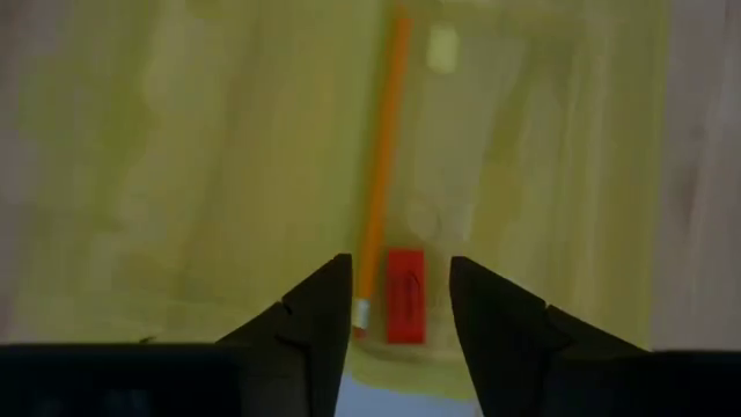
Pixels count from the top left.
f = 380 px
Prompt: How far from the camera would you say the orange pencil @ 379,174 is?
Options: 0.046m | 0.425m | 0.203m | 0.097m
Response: 0.203m

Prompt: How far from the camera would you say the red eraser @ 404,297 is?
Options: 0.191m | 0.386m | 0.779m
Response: 0.191m

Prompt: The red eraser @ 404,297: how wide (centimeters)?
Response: 1.9cm

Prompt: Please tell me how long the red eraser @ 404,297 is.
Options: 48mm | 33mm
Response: 48mm

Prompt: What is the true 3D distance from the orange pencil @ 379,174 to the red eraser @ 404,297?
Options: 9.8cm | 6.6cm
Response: 6.6cm

